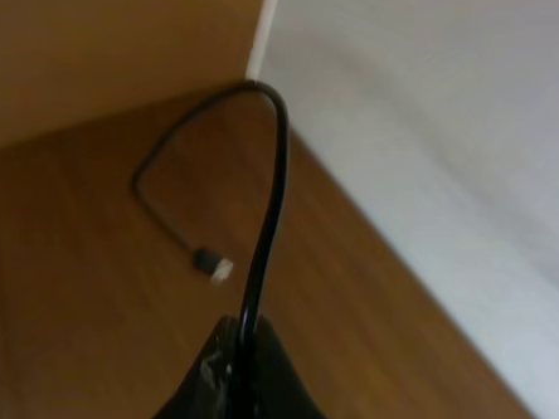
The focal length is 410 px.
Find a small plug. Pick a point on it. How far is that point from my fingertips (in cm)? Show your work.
Where the fingertips would meet: pixel (250, 339), depth ≈ 9.5 cm
Small plug: pixel (209, 262), depth ≈ 41.4 cm
Forward = object depth - fingertip depth = 41.4 - 9.5 = 31.9 cm
Right of the fingertips ≈ -4.4 cm
Down from the fingertips ≈ 3.5 cm
Distance = √(forward² + right² + down²) = √(31.9² + (-4.4)² + 3.5²) = 32.4 cm
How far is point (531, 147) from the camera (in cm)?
32.8
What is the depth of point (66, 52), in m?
0.405
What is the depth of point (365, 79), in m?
0.435
